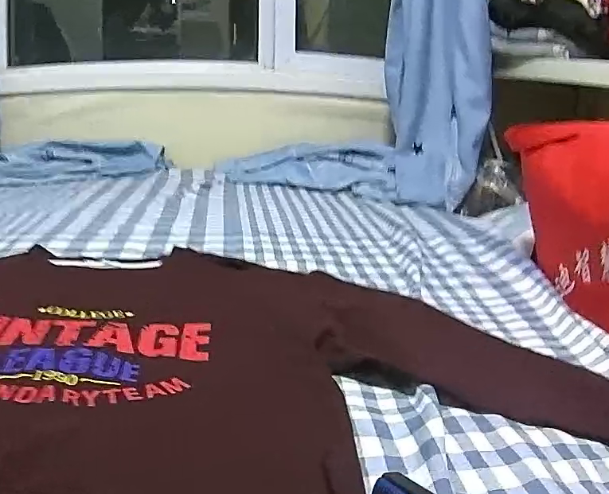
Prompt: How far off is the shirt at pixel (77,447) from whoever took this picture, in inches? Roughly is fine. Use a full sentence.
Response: The camera is separated from the shirt at pixel (77,447) by 15 in.

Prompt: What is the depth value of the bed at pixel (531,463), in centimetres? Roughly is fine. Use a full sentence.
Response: The bed at pixel (531,463) is at a depth of 42 cm.

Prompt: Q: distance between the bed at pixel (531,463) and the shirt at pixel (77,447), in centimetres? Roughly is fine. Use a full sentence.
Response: Measured point to point, the bed at pixel (531,463) and the shirt at pixel (77,447) are 35 cm apart.

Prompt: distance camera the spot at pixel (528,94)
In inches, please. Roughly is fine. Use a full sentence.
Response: Relative to the camera, the spot at pixel (528,94) sits at a depth of 59 in.

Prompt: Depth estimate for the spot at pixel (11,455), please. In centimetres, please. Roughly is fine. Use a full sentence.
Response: Seen from the camera, the spot at pixel (11,455) lies at a depth of 36 cm.

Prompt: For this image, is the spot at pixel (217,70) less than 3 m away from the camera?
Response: yes

